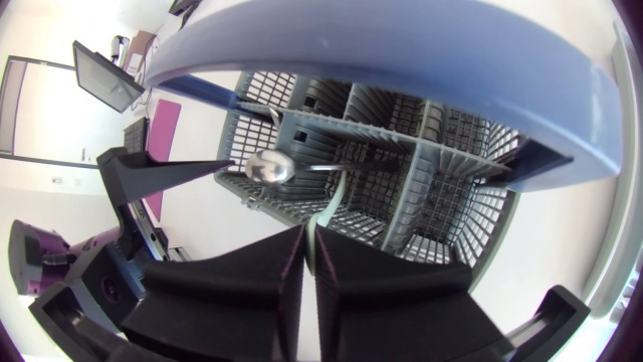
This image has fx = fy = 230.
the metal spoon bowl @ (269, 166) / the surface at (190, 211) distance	38 centimeters
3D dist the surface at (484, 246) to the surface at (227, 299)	12 centimeters
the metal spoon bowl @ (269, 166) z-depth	17 centimeters
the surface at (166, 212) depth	53 centimeters
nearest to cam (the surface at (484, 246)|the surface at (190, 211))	the surface at (484, 246)
